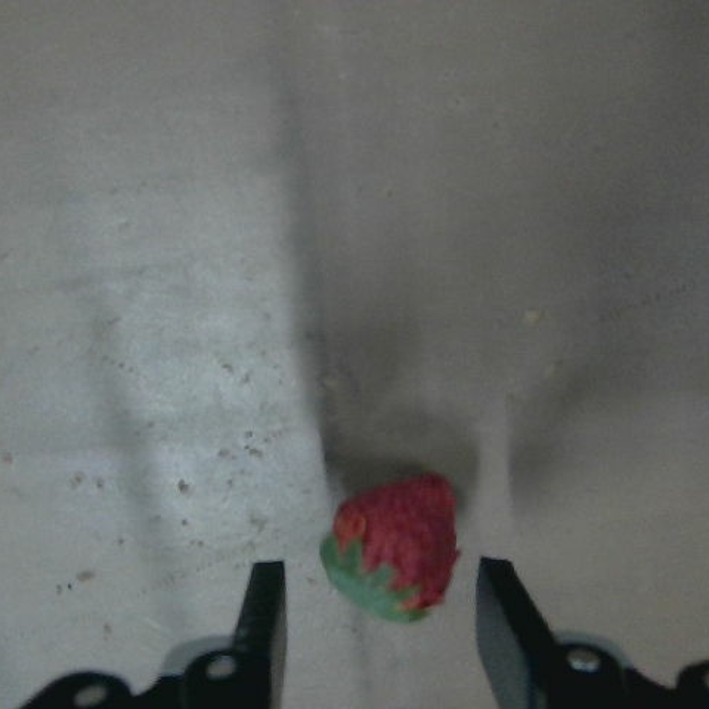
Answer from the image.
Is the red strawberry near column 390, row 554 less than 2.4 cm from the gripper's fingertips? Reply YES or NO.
YES
